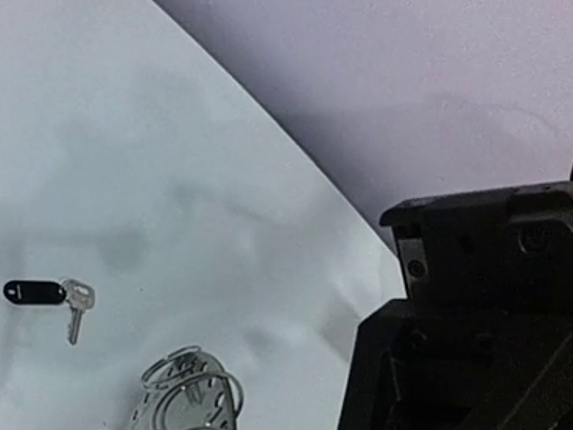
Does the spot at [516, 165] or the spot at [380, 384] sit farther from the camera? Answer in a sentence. The spot at [516, 165] is the more distant one.
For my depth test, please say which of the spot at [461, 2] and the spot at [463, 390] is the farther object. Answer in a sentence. It would be the spot at [461, 2].
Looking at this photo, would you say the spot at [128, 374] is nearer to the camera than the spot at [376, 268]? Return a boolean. True
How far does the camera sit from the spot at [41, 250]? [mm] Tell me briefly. 388 mm.
